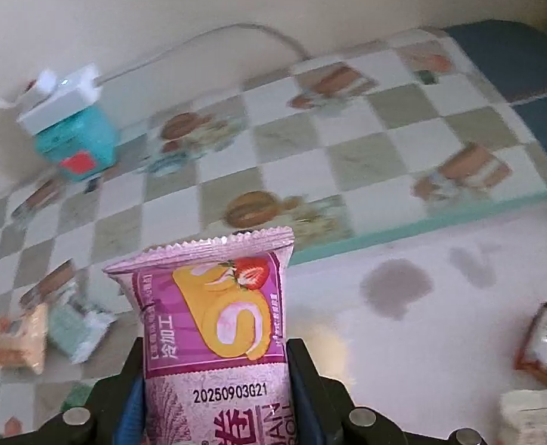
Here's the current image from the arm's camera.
- distant one of the upright crinkled pink packet at pixel (226, 385), the surface at (490, 342): the surface at (490, 342)
- the surface at (34, 229) distance from lens: 16.5 inches
- the surface at (76, 411) z-depth: 2.7 inches
- distance from the surface at (490, 342) to the upright crinkled pink packet at pixel (226, 385): 8.7 inches
- the surface at (99, 233) vs the surface at (214, 278) nearer camera: the surface at (214, 278)
- greater camera distance (the surface at (34, 264), the surface at (45, 355)): the surface at (34, 264)
- the surface at (34, 229) / the surface at (214, 278) distance: 17.2 inches
